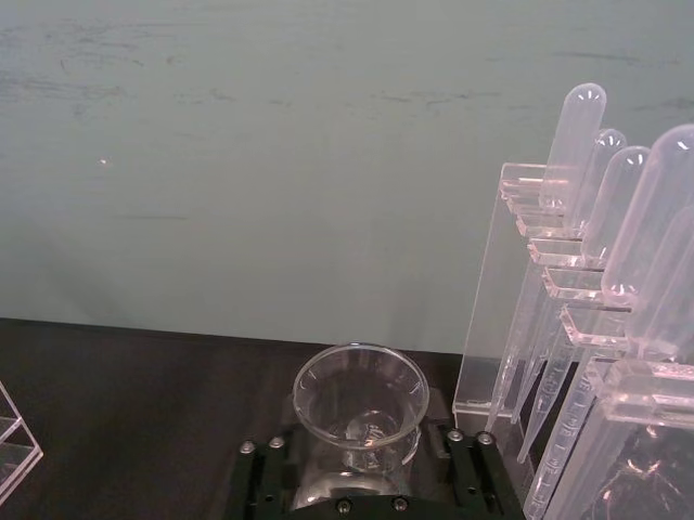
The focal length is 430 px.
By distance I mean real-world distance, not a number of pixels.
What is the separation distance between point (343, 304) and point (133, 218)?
1.167 ft

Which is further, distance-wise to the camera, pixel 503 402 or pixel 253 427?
pixel 253 427

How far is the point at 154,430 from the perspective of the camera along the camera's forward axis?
30.1 centimetres

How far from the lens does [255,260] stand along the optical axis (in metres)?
0.68

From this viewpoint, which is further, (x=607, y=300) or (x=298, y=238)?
(x=298, y=238)

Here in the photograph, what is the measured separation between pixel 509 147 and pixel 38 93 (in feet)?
2.03

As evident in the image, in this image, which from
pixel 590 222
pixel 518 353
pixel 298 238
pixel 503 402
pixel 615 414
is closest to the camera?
pixel 615 414

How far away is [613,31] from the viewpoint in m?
0.46

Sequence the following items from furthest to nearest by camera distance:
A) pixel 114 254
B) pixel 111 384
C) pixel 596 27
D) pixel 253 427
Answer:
1. pixel 114 254
2. pixel 596 27
3. pixel 111 384
4. pixel 253 427

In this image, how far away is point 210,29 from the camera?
497 millimetres

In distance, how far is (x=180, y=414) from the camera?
31.3 centimetres

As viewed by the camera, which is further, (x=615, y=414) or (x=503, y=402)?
(x=503, y=402)

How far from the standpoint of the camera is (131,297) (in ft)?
2.44

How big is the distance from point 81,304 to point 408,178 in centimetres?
61.9

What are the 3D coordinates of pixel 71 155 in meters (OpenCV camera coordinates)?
(-0.392, -0.151, 0.606)

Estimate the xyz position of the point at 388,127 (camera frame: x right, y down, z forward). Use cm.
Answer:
(5.5, -16.8, 53.7)

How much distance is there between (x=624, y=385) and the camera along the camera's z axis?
3.94 inches

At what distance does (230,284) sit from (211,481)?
46.4cm

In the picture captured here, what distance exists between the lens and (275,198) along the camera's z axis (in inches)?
24.09

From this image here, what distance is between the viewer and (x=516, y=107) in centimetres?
50.8

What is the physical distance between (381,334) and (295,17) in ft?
1.64

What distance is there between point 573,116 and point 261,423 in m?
0.27

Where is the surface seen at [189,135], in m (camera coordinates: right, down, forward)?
(-0.210, -0.169, 0.574)
